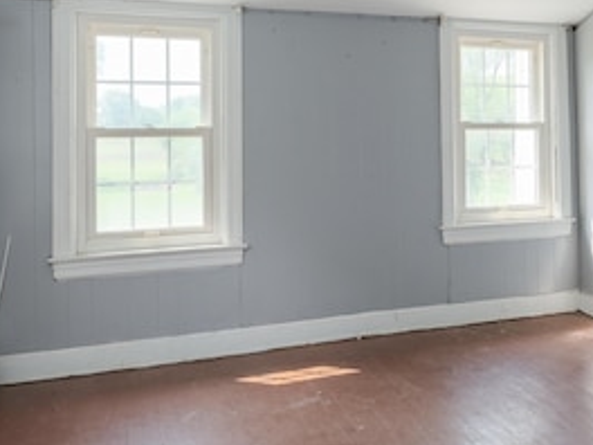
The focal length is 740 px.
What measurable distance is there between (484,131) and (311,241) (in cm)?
146

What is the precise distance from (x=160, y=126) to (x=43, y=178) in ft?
2.24

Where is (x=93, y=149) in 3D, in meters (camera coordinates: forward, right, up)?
(4.37, -1.11, 0.42)

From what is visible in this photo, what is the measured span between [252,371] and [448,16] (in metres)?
2.59

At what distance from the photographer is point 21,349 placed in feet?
14.1

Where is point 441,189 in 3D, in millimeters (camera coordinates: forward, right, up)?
(4887, 996, 222)

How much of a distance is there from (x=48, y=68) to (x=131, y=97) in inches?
17.8

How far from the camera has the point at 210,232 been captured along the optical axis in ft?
15.0

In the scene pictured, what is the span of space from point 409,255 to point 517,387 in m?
1.35

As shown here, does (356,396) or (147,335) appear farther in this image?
(147,335)

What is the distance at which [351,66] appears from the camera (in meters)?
4.69

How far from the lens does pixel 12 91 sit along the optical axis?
13.8ft

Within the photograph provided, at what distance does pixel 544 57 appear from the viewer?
505 centimetres

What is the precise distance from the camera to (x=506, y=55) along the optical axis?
16.6 ft

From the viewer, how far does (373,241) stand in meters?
4.79

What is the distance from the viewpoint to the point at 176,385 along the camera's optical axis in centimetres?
410

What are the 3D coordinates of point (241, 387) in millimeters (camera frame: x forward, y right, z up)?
(4005, -263, -866)

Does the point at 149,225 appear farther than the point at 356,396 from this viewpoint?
Yes

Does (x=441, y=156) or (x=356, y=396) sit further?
(x=441, y=156)

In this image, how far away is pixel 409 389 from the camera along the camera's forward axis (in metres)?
3.83

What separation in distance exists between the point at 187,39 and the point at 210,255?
1293 millimetres
